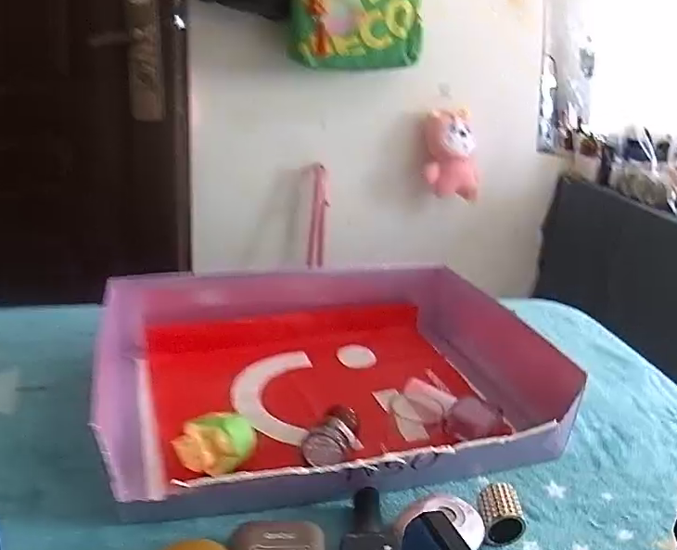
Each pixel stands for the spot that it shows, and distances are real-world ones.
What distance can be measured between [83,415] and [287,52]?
1.14m

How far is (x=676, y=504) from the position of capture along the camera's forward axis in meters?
0.34

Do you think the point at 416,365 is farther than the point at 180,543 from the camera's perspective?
Yes

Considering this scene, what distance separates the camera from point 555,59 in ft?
5.12

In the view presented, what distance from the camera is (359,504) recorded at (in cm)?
30.3

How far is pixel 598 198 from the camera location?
1483 mm

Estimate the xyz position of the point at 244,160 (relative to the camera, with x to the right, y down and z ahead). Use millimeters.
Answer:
(-224, -286, 1396)

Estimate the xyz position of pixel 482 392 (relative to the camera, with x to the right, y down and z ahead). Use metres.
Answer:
(0.121, 0.092, 0.455)

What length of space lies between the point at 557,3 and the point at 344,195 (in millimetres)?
918

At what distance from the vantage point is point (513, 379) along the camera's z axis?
1.457 ft

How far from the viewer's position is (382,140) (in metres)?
1.48

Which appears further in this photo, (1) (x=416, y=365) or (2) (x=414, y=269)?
(2) (x=414, y=269)

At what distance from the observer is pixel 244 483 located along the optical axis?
0.907 ft

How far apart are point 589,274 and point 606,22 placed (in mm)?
813

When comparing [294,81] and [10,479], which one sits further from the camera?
[294,81]

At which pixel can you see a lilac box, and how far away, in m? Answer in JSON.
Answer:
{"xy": [545, 353], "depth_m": 0.406}

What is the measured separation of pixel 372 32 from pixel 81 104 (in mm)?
656

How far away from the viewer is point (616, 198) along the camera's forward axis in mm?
1415
